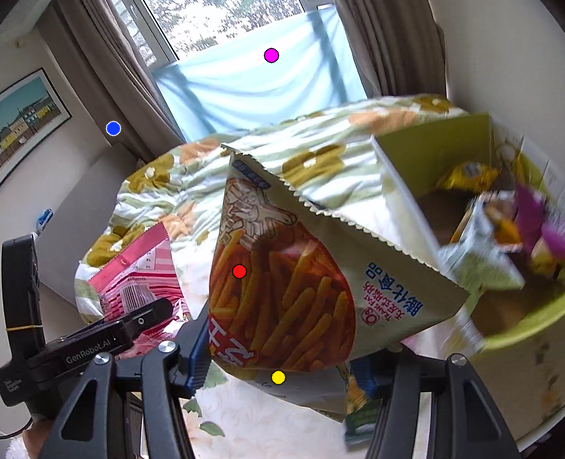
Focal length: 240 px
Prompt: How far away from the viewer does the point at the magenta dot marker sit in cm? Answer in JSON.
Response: {"value_cm": 114.8}

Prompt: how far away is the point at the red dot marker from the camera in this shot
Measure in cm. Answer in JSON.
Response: {"value_cm": 7.7}

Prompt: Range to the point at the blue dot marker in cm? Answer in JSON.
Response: {"value_cm": 119.9}

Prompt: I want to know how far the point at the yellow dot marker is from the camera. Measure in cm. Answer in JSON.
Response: {"value_cm": 8.3}

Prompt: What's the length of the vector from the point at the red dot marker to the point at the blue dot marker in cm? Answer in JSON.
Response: {"value_cm": 177.2}

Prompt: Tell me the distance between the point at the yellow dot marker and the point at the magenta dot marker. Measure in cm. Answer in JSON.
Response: {"value_cm": 156.4}

